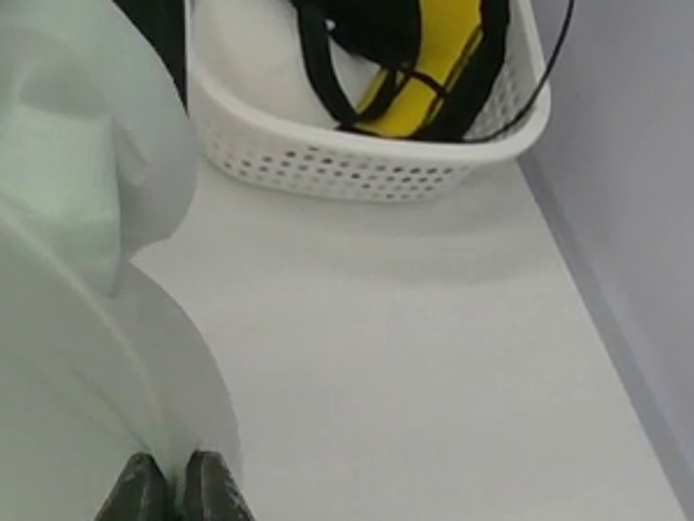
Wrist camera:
1. Is the surface at column 3, row 216 farther from the camera than the white basket at pixel column 387, row 144?
no
2. Is the surface at column 570, row 79 farther from the camera than the surface at column 366, row 399?
yes
3. Is the table at pixel column 456, row 399 farther from the camera than the surface at column 61, row 399?
yes
4. Is the surface at column 519, row 24 farther from the camera than the surface at column 153, row 186?
yes
5. If I drew a straight line from the white basket at pixel column 387, row 144 to the table at pixel column 456, row 399, how long would it be? Roughly is fine.
approx 16 centimeters
